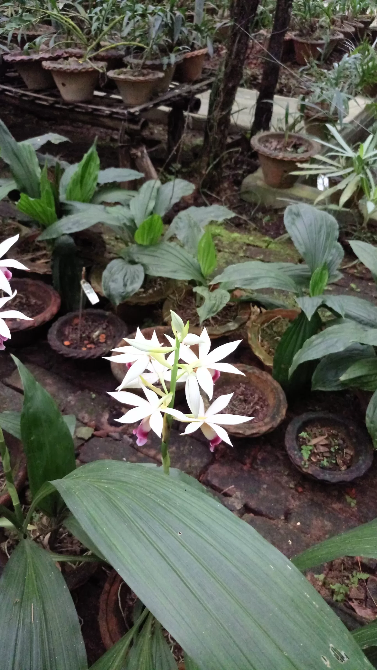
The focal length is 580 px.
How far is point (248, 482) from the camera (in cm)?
132.5
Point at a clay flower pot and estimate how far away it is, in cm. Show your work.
Pixel: (351, 438)
Opposite edges: (286, 431), (372, 461)
Size in the image = sqrt((372 - 286)^2 + (461 - 431)^2) = 91 px
Actual size: about 20.8 cm
Distance = focal length * actual size / size in the image = 580 * 20.8 / 91 = 132.6 cm
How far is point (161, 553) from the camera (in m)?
0.71
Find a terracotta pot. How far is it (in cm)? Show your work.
Pixel: (210, 329)
Opposite edges: (163, 305), (243, 324)
Size in the image = sqrt((243 - 163)^2 + (324 - 305)^2) = 82 px
Actual size: about 22.1 cm
Distance = focal length * actual size / size in the image = 580 * 22.1 / 82 = 156.3 cm
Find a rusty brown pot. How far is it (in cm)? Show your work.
Pixel: (281, 159)
Opposite edges: (259, 160), (318, 151)
Size in the image = sqrt((318 - 259)^2 + (160 - 151)^2) = 60 px
Actual size: about 22.3 cm
Distance = focal length * actual size / size in the image = 580 * 22.3 / 60 = 215.6 cm
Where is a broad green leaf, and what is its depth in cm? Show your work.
Pixel: (44, 439)
Opposite edges: (17, 358), (55, 515)
Size in the image = sqrt((55 - 17)^2 + (515 - 358)^2) = 162 px
Actual size: about 28.1 cm
Distance = focal length * actual size / size in the image = 580 * 28.1 / 162 = 100.6 cm
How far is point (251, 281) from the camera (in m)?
1.35
